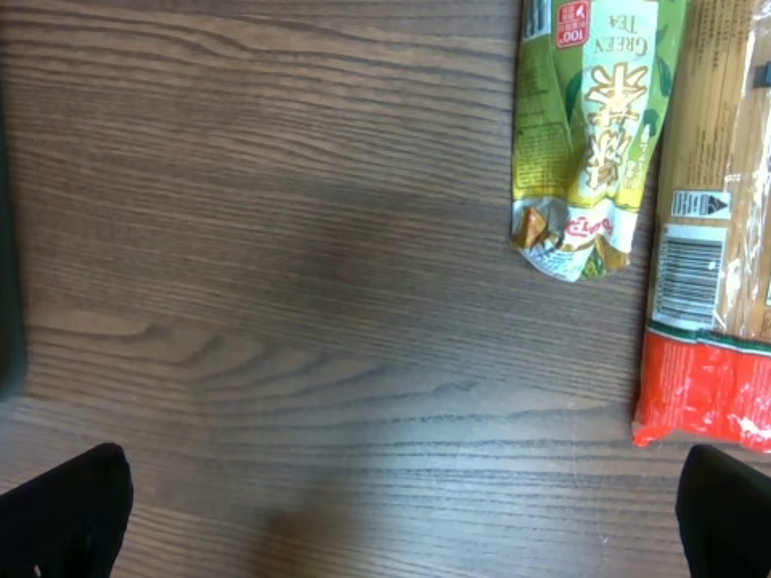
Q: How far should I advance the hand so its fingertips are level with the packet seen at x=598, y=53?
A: 13.2cm
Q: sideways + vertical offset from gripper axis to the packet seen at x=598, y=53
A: Right 7.3cm, then up 6.7cm
